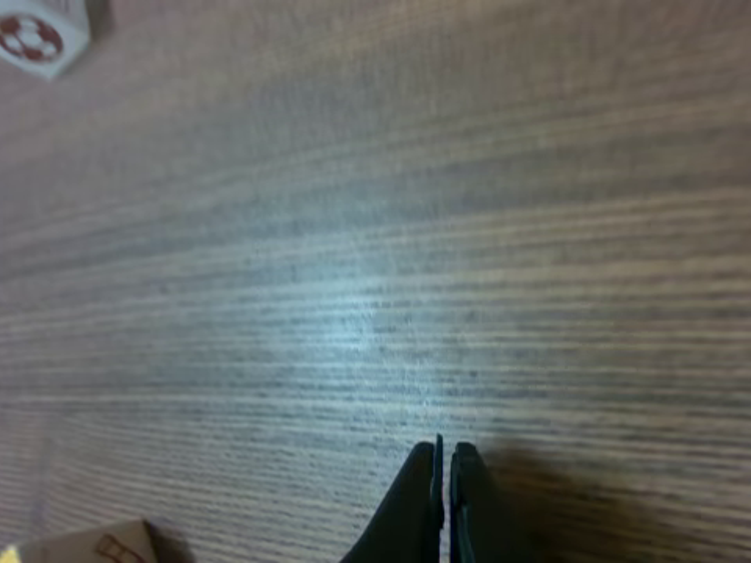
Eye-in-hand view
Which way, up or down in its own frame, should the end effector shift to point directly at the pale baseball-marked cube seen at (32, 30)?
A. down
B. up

B.

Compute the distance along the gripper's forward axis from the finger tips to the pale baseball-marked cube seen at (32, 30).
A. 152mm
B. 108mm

A.

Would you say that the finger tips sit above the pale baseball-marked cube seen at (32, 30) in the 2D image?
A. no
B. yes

A.

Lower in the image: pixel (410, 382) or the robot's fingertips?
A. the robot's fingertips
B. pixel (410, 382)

A.

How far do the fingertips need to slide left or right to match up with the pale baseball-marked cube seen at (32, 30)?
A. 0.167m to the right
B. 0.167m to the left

B.

